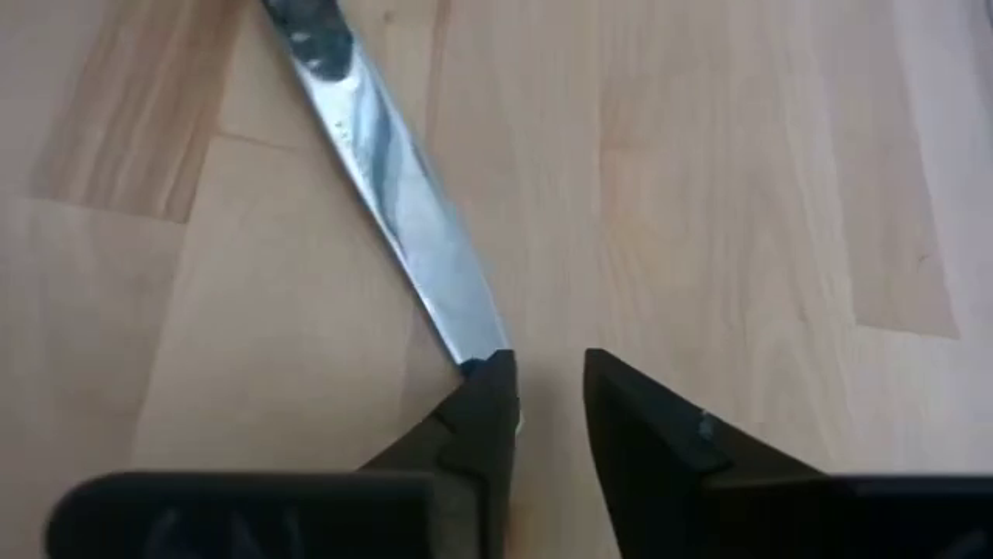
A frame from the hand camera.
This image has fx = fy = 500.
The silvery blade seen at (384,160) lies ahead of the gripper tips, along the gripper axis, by 0.9 in.
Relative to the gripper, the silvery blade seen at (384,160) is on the left.
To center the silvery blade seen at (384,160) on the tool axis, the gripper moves 1.5 in left and 1.6 in up.
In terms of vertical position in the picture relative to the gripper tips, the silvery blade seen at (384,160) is further up.
